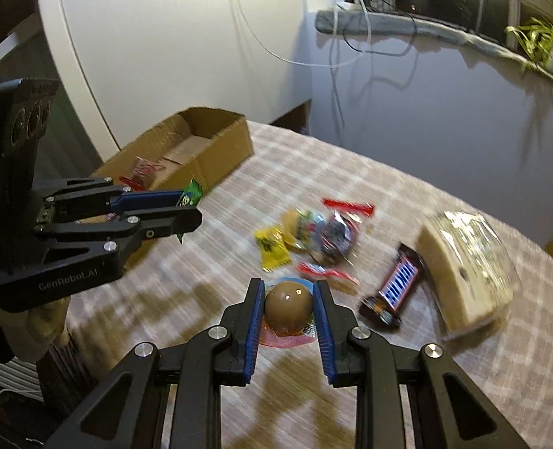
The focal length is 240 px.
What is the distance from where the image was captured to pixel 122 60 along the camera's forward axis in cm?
29.3

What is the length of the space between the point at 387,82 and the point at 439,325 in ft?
2.116

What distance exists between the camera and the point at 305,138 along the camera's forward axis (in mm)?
368

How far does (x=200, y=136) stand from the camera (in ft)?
1.370

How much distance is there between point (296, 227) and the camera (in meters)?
0.240

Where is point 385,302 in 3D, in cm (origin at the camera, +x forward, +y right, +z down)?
(17.8, 8.8, 6.4)

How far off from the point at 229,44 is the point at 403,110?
0.501m

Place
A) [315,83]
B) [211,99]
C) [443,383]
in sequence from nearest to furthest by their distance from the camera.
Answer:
[443,383], [211,99], [315,83]

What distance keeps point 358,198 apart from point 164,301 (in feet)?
0.796

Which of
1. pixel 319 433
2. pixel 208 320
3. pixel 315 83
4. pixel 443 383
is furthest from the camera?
pixel 315 83

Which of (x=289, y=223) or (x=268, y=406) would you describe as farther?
(x=289, y=223)

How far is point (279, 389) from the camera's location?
159mm

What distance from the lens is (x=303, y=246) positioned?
0.234 m

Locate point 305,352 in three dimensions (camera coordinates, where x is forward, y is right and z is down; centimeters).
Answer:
(17.7, 2.3, 10.4)

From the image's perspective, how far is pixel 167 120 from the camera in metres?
0.378

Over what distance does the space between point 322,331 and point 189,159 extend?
9.52 inches

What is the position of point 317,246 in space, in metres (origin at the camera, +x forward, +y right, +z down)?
(0.218, 0.037, 0.020)

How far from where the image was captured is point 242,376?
0.213 feet

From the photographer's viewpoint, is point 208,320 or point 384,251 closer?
point 208,320

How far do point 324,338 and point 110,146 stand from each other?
0.468m

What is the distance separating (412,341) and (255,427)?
147mm

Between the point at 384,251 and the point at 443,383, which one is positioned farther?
the point at 384,251

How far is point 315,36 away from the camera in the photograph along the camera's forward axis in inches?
22.58
